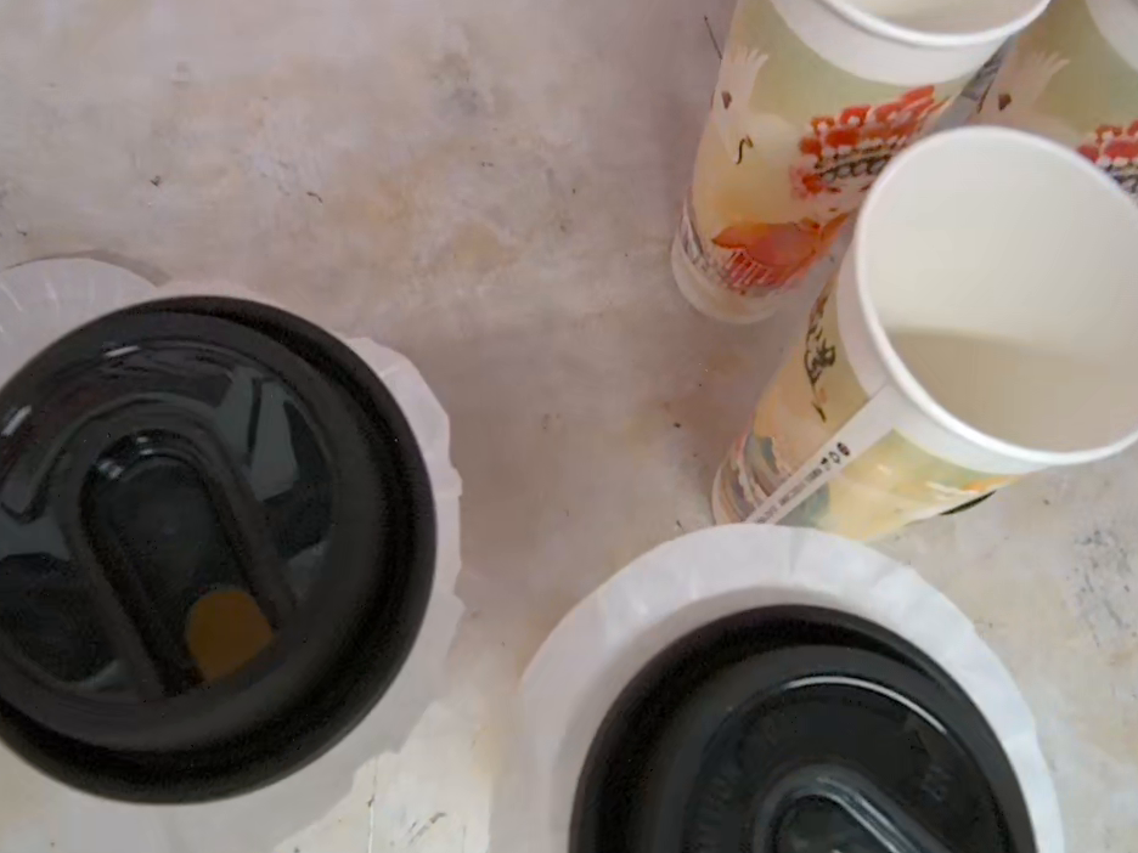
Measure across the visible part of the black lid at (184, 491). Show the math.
Real size ≈ 8.6 cm
Edge pixels: (184, 299), (184, 801)
Apparent size = 801 - 299 = 502 px
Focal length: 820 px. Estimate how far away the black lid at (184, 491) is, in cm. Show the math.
Distance from the camera = focal length × real size / apparent size = 820 × 8.6 / 502 = 14.0 cm
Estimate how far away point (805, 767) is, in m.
0.145
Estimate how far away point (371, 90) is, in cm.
39.4
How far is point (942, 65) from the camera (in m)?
0.231
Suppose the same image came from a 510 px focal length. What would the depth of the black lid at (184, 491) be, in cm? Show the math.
Distance from the camera = focal length × real size / apparent size = 510 × 8.6 / 502 = 8.7 cm
